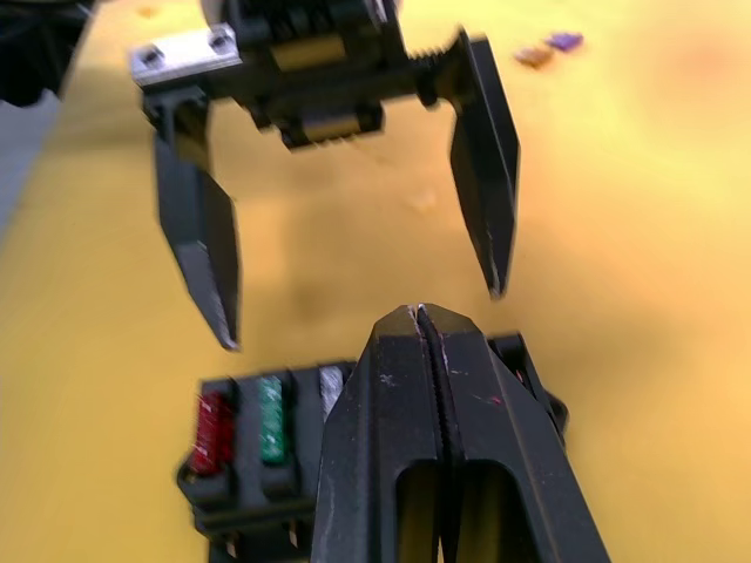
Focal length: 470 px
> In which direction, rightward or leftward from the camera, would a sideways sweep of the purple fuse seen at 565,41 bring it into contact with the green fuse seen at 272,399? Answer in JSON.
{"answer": "leftward"}
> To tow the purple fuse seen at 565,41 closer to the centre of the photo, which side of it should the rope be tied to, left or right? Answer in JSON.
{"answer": "left"}
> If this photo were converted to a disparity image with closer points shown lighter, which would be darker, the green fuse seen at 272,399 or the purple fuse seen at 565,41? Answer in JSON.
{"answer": "the purple fuse"}
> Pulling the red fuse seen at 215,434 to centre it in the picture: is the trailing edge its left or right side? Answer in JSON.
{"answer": "left"}
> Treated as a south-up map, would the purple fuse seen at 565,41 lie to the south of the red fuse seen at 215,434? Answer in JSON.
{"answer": "yes"}
